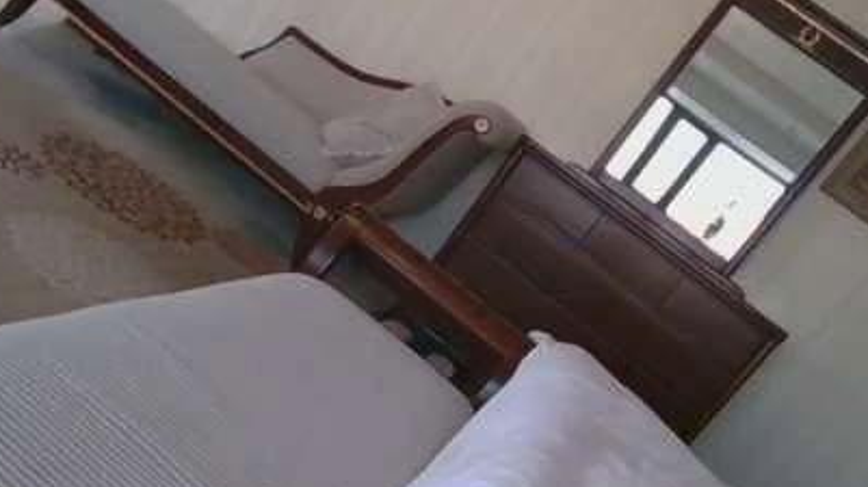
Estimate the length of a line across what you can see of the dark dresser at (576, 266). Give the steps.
Physical size ≈ 112.4 cm
Endpoints: (482, 197), (738, 386)
Size in the image = √((738 − 482)² + (386 − 197)²) = 318 px
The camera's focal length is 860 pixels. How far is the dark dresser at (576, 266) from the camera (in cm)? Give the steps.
Distance = focal length × physical size ÷ size in the image = 860 × 112.4 ÷ 318 = 304.0 cm
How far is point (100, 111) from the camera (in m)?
3.154
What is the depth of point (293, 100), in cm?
355.0
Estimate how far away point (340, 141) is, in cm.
316.6
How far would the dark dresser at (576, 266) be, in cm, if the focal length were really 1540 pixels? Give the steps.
Distance = focal length × physical size ÷ size in the image = 1540 × 112.4 ÷ 318 = 544.3 cm
